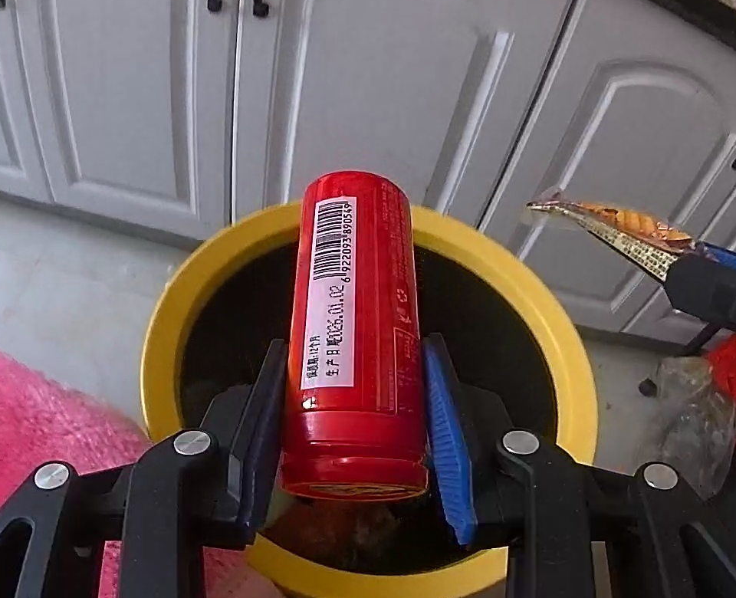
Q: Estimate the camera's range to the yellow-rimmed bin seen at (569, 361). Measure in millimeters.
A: 292 millimeters
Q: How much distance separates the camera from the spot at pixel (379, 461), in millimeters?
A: 96 millimeters
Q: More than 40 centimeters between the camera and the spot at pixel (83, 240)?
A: yes
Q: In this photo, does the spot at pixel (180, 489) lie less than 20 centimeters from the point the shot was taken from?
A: yes
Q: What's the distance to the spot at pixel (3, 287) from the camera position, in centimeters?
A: 76.7 centimeters
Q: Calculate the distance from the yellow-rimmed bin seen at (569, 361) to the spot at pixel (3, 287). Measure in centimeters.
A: 100.5 centimeters
